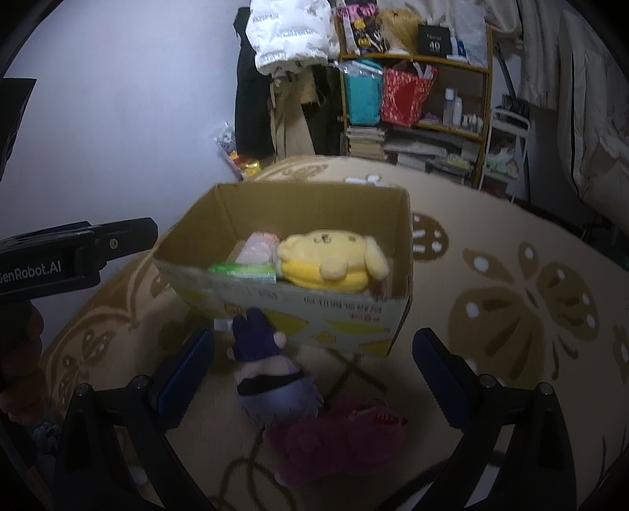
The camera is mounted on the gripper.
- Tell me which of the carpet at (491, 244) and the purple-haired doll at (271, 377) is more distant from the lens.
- The more distant is the carpet.
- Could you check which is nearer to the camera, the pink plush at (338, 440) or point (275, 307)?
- I'd say the pink plush at (338, 440).
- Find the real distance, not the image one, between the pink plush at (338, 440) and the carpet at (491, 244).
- About 352 millimeters, straight-line.
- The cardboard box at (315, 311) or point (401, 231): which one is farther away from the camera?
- That's point (401, 231).
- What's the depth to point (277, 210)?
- 300 millimeters, roughly.
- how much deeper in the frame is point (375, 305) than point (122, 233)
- Around 67 millimeters, I think.
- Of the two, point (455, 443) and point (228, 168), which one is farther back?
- That's point (228, 168).
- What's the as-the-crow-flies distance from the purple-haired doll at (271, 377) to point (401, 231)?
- I get 184 millimeters.
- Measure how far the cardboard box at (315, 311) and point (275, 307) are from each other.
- They're about 33 millimeters apart.
